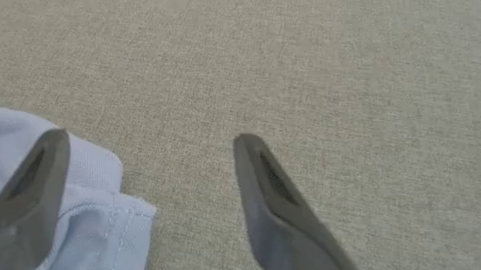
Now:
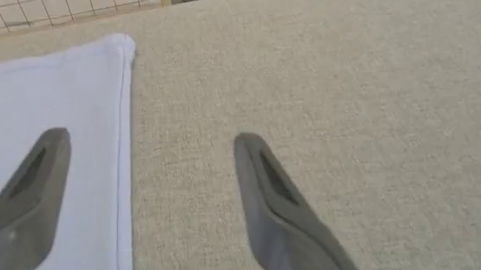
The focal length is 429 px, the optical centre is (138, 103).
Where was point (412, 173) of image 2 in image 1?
out of view
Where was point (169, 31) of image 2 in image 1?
[465, 3]
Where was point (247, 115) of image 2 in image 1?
out of view
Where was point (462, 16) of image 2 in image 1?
out of view
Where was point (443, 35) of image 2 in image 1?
out of view
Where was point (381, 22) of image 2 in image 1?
out of view
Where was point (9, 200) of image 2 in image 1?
on the gripper
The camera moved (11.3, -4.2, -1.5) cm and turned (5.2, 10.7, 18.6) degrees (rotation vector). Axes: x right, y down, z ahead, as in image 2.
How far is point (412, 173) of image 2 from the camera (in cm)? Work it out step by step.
Same point in image 1: out of view, so can't triangulate
Estimated depth ≈ 21.7 cm
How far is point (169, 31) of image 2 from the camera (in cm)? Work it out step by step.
Same point in image 1: (465, 3)
Lens distortion: too large to triangulate
Estimated depth ≈ 34.8 cm
